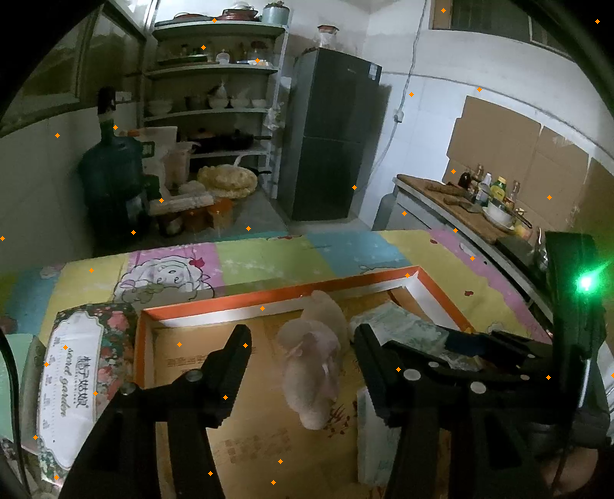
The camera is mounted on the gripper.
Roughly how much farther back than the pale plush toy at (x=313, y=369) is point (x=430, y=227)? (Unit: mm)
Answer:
Around 820 mm.
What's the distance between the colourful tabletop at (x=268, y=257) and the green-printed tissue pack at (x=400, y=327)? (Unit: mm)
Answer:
Around 177 mm.
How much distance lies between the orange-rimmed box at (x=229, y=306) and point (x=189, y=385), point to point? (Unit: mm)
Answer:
Around 122 mm.
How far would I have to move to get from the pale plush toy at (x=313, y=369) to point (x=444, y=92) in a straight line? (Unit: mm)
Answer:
Around 1833 mm.
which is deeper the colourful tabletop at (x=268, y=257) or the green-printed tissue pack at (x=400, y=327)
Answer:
The colourful tabletop.
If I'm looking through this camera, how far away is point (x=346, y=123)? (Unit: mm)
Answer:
Around 1554 mm.
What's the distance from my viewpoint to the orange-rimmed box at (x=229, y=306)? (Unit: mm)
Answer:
Around 189 mm.
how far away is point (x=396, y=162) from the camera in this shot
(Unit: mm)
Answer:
Around 1680 mm.
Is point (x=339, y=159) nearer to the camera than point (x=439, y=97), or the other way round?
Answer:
Point (x=439, y=97).
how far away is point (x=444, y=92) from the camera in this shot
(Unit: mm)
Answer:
Around 1061 mm.
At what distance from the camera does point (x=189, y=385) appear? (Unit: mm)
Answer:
Around 69 mm.
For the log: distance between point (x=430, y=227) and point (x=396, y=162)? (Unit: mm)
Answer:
Around 1014 mm.
